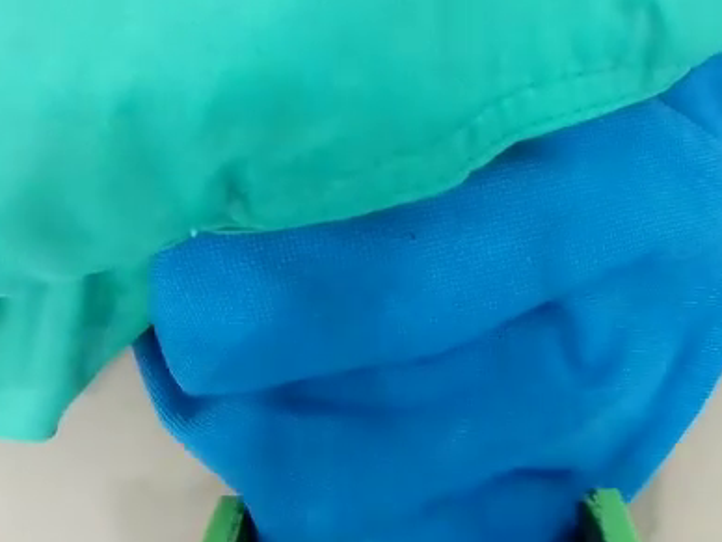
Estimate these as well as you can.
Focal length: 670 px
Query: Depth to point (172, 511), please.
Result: 17.8 cm
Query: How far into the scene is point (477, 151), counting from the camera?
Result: 11.2 cm
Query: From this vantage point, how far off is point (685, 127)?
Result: 12.4 cm
